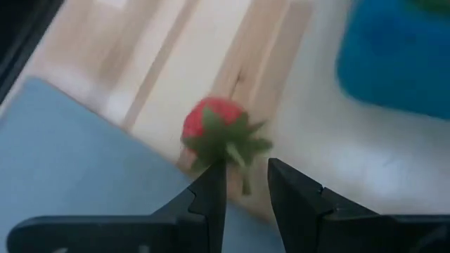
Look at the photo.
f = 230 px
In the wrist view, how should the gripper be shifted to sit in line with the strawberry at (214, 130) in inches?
0.7 to the left, then 0.5 up
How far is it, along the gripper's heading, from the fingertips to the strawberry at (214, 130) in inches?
0.7
